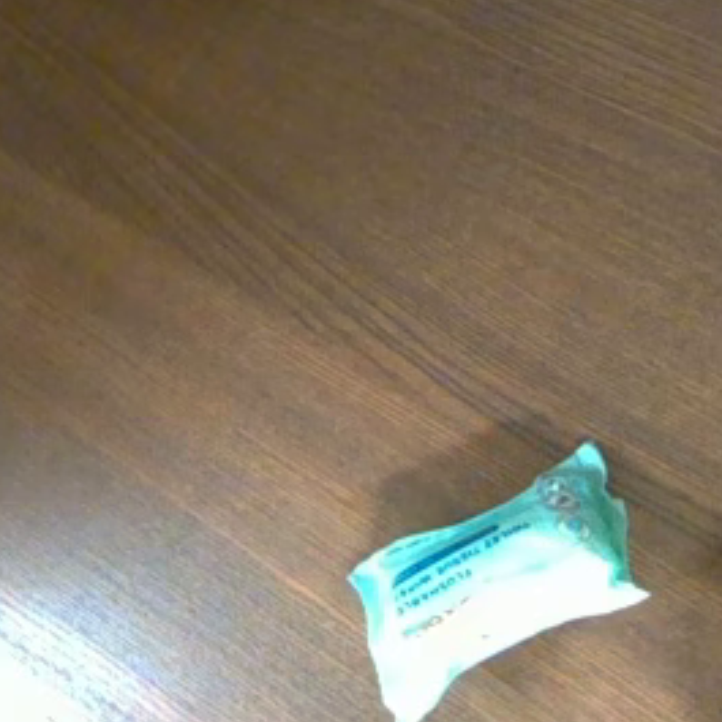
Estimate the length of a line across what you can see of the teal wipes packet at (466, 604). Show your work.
Physical span ≈ 11.2 cm
Endpoints: (372, 653), (624, 524)
Span in the image = sqrt((624 - 372)^2 + (653 - 524)^2) = 283 px
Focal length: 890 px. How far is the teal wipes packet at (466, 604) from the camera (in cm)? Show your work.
Distance from the camera = focal length * physical span / span in the image = 890 * 11.2 / 283 = 35.2 cm
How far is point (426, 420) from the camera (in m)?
0.408
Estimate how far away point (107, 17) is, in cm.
51.0
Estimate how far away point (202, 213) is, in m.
0.461
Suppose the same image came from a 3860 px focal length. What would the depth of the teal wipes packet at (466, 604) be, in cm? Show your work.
Distance from the camera = focal length * physical span / span in the image = 3860 * 11.2 / 283 = 152.8 cm
